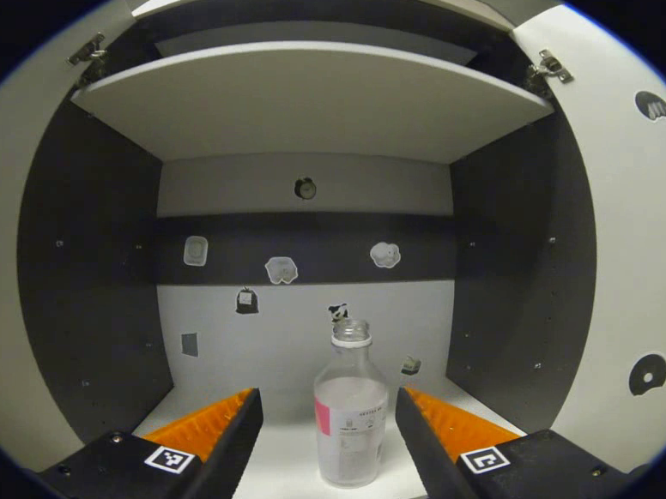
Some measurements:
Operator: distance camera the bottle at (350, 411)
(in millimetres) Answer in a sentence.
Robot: Seen from the camera, the bottle at (350, 411) lies at a depth of 159 millimetres.
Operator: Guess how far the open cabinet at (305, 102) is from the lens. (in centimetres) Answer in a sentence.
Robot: From where the picture was taken, the open cabinet at (305, 102) is about 26.3 centimetres away.
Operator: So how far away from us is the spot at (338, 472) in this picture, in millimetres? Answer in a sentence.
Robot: Seen from the camera, the spot at (338, 472) lies at a depth of 167 millimetres.
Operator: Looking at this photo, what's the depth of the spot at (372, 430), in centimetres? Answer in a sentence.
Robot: The camera sees the spot at (372, 430) at a depth of 16.2 centimetres.
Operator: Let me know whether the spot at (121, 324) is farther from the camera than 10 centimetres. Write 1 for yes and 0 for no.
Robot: 1
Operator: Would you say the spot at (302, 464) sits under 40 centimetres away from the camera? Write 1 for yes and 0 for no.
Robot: 1
